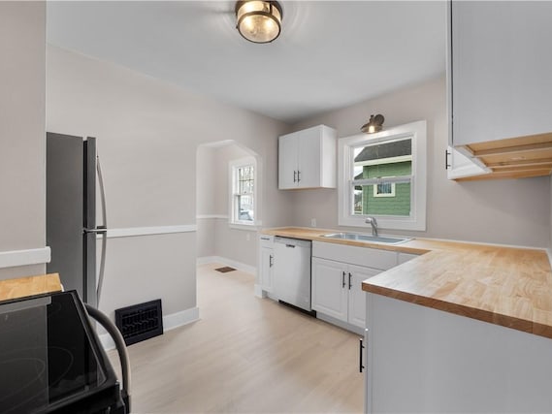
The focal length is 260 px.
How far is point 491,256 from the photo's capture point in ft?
5.78

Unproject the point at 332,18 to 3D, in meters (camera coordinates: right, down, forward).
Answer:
(0.38, -1.27, 1.73)

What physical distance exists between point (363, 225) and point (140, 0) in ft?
9.36

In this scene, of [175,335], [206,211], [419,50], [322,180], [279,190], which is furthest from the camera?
[206,211]

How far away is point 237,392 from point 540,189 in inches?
108

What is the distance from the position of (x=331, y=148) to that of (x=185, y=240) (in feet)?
6.93

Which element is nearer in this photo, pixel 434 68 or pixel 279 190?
pixel 434 68

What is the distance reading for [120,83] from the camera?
2.43 metres

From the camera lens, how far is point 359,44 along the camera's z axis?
1989 millimetres

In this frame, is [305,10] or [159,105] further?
[159,105]

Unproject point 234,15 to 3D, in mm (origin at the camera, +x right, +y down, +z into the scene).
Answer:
(-274, -1275, 1733)

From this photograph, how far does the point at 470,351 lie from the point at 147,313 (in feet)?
8.40

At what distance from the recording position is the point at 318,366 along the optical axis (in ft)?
6.64

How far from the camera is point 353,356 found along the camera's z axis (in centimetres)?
214

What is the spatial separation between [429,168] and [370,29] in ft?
4.90

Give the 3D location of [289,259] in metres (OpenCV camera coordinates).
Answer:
(0.17, 0.63, 3.10)

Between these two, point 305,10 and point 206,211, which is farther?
point 206,211

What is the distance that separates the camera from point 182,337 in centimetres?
249

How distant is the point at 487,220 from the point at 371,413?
79.3 inches

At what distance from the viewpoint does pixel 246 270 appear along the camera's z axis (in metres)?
4.89

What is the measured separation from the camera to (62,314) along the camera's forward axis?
782 millimetres

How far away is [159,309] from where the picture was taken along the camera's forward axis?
8.51ft

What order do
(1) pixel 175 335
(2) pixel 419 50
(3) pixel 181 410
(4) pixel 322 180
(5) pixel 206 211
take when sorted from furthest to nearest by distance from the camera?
(5) pixel 206 211
(4) pixel 322 180
(1) pixel 175 335
(2) pixel 419 50
(3) pixel 181 410
